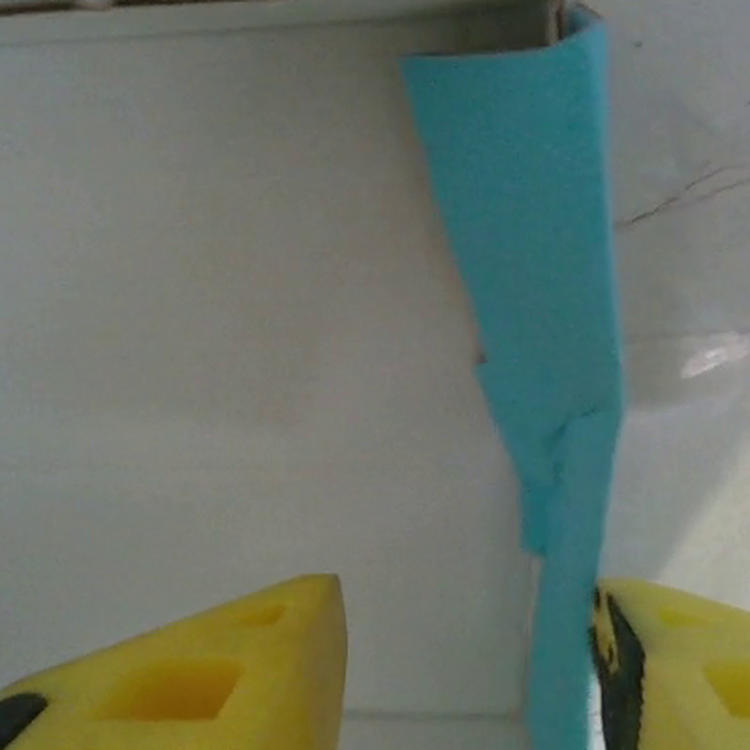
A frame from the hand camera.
can u tell if the box near (x=185, y=314) is left or right of gripper
=> Left.
Homework: in the wrist camera image, how far above or below the gripper axis is the box near (x=185, y=314)? Answer in mm.
=> Up by 26 millimeters.
Along the tool's pointing axis, how far past the tip is the box near (x=185, y=314)? Answer in mm.
=> 33 millimeters.
